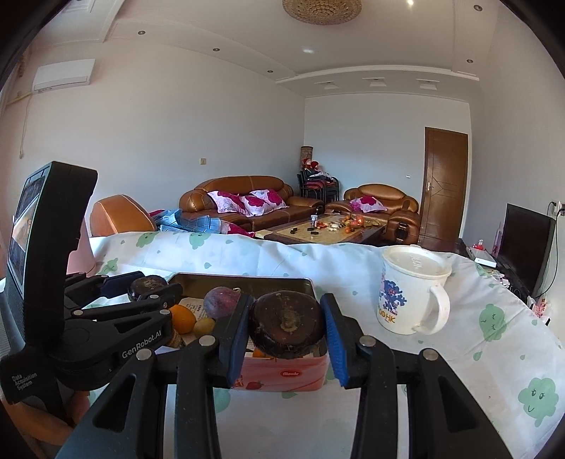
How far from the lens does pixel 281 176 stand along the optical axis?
4.122 meters

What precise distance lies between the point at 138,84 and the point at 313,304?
3.053 m

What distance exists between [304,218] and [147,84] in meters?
2.957

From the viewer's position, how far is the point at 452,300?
258mm

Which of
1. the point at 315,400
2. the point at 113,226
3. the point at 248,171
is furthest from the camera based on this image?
the point at 248,171

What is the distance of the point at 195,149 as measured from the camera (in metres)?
2.591

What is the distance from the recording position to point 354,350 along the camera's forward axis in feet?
0.233

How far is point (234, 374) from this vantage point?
0.216 ft

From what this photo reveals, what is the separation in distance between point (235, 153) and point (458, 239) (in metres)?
4.356

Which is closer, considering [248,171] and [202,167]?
[202,167]

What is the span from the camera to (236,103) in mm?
2896

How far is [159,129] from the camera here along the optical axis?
2096 millimetres

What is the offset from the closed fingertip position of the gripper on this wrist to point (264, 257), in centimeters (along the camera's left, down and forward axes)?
(3.6, -1.3, 23.9)

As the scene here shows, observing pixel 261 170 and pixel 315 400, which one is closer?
pixel 315 400

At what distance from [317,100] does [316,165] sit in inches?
63.83

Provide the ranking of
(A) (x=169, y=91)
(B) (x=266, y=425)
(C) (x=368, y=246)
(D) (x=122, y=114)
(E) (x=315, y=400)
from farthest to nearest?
(A) (x=169, y=91) > (D) (x=122, y=114) > (C) (x=368, y=246) > (E) (x=315, y=400) > (B) (x=266, y=425)

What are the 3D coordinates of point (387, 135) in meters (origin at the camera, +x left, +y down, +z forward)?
(-2.002, -2.108, 3.504)

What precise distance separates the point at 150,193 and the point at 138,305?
2.696 meters

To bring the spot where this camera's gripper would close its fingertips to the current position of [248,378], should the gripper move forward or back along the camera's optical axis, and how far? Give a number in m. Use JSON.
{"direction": "forward", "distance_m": 0.032}

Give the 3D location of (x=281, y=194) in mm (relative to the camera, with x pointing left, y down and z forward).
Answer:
(57, -833, 3634)

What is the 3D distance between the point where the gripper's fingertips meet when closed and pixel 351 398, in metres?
0.127

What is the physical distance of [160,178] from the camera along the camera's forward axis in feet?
7.533

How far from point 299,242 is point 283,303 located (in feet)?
4.832

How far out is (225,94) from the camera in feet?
8.806

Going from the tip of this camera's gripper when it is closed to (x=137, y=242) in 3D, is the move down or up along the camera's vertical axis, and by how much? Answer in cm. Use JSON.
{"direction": "up", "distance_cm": 3.9}

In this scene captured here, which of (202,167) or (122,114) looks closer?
(122,114)

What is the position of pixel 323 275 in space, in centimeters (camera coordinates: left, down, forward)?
(-6.1, 5.1, 34.2)
